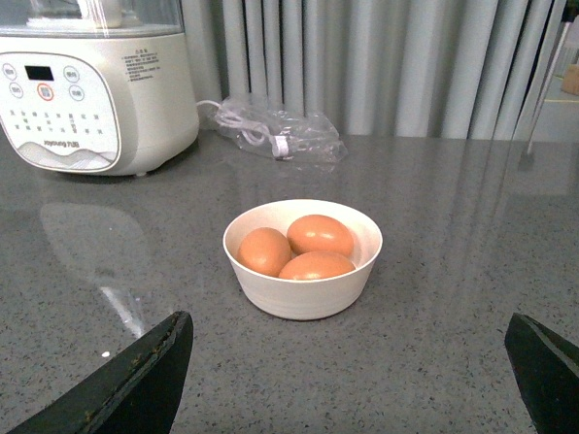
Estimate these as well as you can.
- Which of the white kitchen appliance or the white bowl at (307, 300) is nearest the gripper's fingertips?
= white bowl
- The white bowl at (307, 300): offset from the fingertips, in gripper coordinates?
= left by 0.4 inches, then down by 3.8 inches, then forward by 5.0 inches
